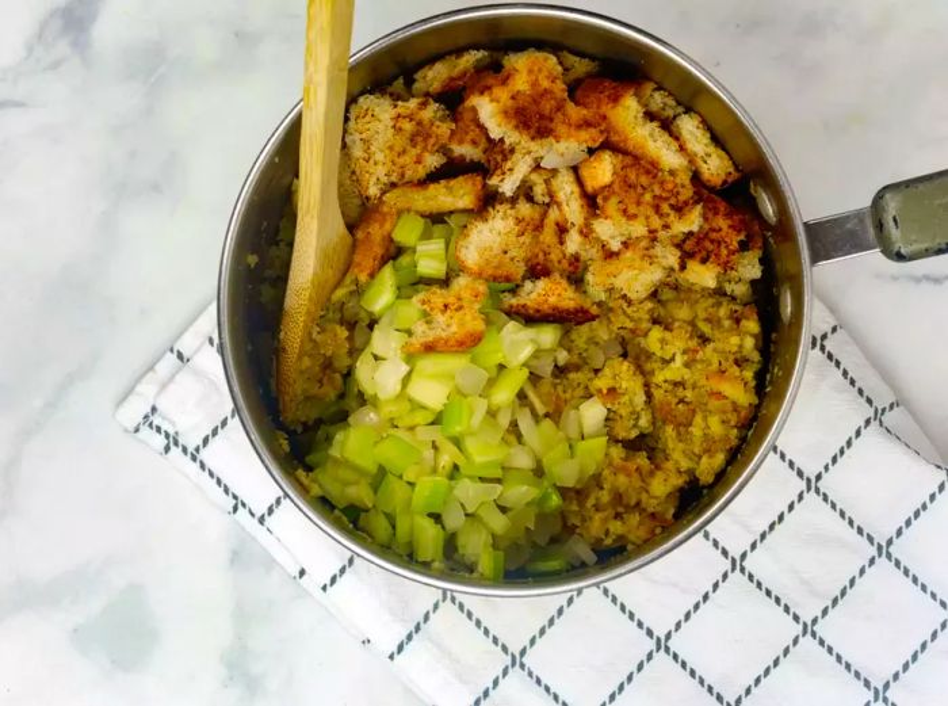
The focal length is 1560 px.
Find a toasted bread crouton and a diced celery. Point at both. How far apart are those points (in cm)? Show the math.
Toasted bread crouton: at (531, 118), depth ≈ 51.8 cm
Diced celery: at (440, 363), depth ≈ 51.4 cm
Difference in the image plane ≈ 8.7 cm
Depth difference = 51.8 − 51.4 = 0.4 cm
Total distance = √(difference in the image plane² + depth difference²) = √(8.7² + 0.4²) = 8.7 cm
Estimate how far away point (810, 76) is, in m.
0.578
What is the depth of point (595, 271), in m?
0.520
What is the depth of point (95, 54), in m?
0.589
